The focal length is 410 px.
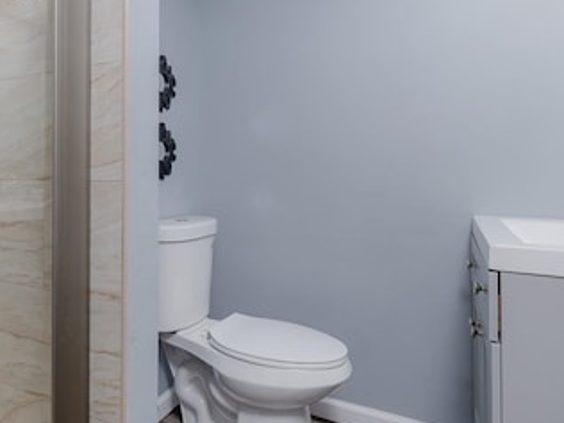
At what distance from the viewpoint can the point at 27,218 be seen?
3.41 feet

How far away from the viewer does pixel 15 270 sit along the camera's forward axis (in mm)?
1084

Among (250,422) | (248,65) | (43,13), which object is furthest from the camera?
(248,65)

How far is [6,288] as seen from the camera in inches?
43.6

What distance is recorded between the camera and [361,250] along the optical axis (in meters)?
1.83

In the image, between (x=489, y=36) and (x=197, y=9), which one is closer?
(x=489, y=36)

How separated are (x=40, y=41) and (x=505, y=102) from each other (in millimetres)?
1571

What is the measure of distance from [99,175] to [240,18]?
51.3 inches

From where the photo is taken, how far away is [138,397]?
1046mm

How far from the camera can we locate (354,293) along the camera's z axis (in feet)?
6.06

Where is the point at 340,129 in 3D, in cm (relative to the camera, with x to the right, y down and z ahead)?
(23, -36, 184)

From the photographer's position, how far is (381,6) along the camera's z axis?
176 centimetres

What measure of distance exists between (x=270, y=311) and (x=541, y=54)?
147 centimetres

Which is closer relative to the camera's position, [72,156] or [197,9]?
[72,156]

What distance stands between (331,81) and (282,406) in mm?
1306

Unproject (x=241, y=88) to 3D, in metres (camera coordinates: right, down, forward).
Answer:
(-0.22, -0.60, 1.96)

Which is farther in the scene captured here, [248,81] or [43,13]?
[248,81]

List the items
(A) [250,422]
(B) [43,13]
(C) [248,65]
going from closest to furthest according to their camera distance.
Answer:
1. (B) [43,13]
2. (A) [250,422]
3. (C) [248,65]

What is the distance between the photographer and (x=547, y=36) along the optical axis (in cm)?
159

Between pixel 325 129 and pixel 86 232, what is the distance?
3.87 ft

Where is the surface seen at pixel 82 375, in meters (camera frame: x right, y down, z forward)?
(-0.51, 0.41, 0.99)

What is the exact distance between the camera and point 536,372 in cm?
103

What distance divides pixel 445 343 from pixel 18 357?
4.98ft
